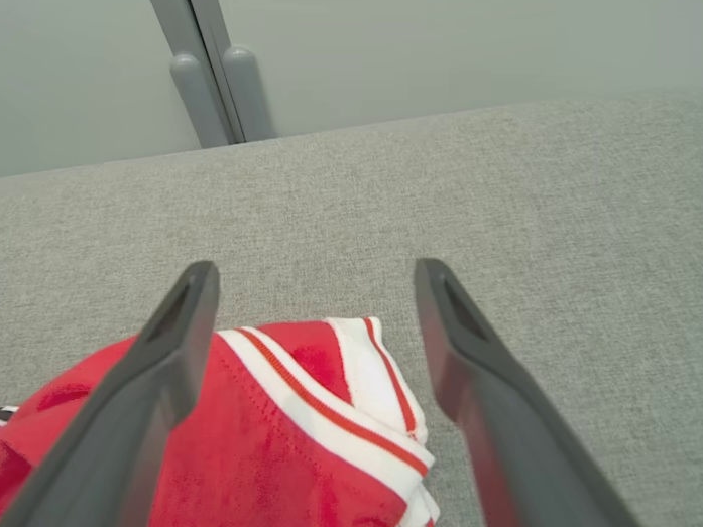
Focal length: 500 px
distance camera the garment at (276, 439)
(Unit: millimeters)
About 151 millimeters.
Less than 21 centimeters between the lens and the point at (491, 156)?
no
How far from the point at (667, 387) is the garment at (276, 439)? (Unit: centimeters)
Looks like 15.8 centimeters.
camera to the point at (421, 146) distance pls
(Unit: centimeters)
Roughly 30.1 centimeters.
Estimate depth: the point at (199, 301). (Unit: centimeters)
The point at (199, 301) sits about 9.3 centimeters away.
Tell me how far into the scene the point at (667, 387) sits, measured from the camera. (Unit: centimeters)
21.0 centimeters from the camera.
